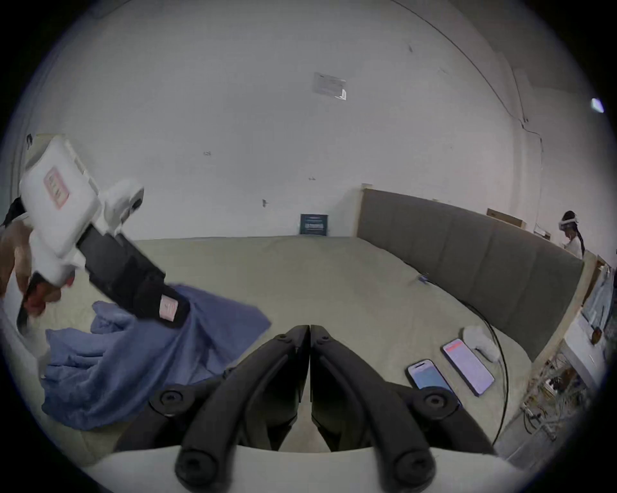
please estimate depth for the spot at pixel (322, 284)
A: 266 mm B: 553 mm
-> B
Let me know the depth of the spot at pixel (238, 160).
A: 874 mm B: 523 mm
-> A
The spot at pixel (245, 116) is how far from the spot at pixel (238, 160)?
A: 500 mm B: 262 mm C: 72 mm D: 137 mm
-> B
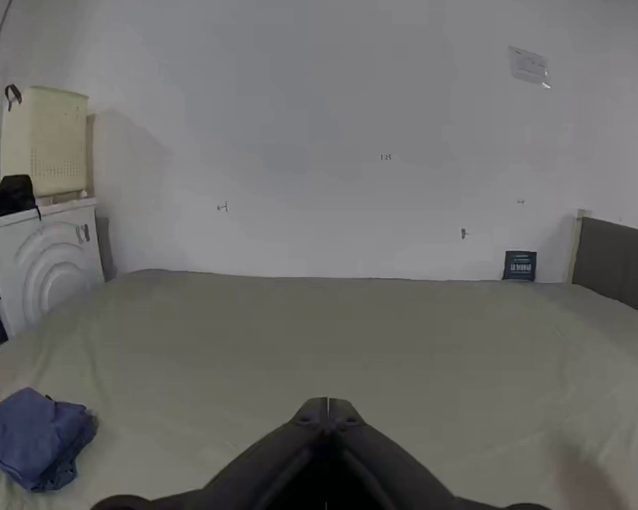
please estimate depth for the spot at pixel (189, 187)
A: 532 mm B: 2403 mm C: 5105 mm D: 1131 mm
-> D
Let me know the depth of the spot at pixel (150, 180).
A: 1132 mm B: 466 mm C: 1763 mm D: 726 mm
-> A
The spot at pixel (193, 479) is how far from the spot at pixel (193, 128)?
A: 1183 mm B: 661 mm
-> A
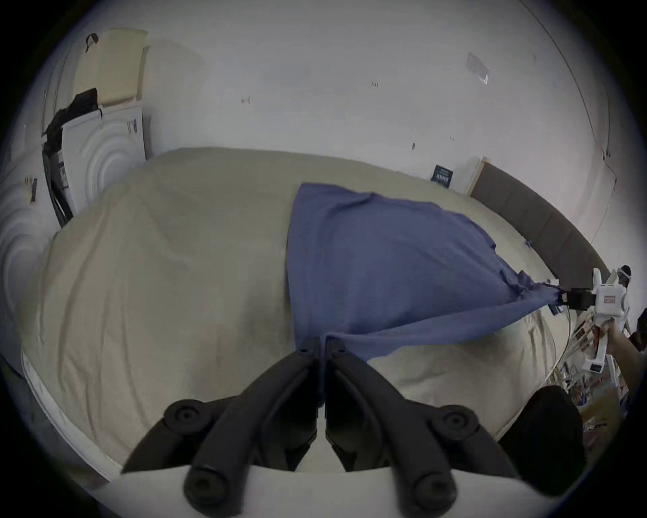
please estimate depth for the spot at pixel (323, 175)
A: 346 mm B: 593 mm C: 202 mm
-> B
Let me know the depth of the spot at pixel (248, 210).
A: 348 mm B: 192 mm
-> A
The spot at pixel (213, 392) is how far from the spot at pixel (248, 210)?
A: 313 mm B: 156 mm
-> A
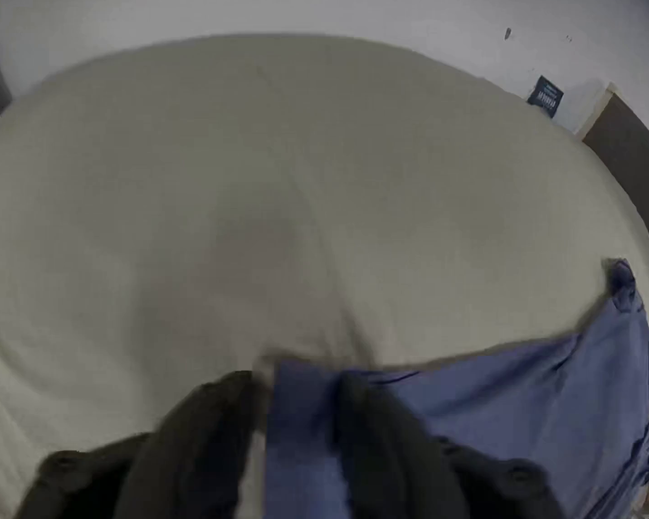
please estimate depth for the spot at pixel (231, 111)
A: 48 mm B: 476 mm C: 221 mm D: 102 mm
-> C
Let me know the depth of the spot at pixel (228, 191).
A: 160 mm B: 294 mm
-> A
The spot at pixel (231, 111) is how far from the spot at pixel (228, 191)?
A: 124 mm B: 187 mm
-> A
